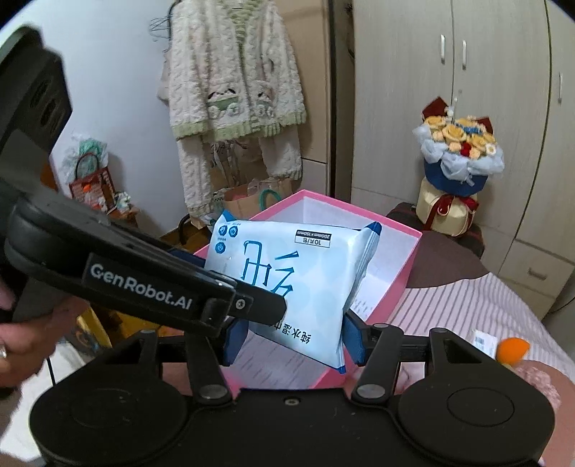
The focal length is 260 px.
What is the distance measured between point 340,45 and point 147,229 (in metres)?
1.424

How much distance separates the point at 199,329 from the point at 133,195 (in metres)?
1.516

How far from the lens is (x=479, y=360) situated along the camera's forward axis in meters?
0.063

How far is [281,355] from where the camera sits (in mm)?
315

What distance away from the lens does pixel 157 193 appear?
1.405m

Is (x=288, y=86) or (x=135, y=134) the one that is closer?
(x=288, y=86)

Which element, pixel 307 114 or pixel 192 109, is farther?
pixel 307 114

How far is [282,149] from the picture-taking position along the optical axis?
117.2cm

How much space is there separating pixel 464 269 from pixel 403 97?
645mm

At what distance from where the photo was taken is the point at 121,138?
1093 mm

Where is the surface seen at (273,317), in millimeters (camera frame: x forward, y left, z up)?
(130, 8, -31)

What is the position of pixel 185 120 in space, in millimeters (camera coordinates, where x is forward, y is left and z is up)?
(760, 346, 441)

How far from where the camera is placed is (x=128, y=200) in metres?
1.074

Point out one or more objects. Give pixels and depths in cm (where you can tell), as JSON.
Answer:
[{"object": "hanging cardigan", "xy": [234, 79], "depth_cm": 78.8}, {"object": "box", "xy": [403, 280]}, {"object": "wardrobe", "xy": [467, 90], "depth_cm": 59.5}, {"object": "orange toy", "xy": [512, 350], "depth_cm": 24.5}, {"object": "striped pink bed cover", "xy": [467, 309], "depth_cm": 34.2}]

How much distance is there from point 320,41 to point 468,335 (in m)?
1.140

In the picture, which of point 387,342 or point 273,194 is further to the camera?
point 273,194

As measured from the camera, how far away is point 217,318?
90mm

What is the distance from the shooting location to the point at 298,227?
14.0cm
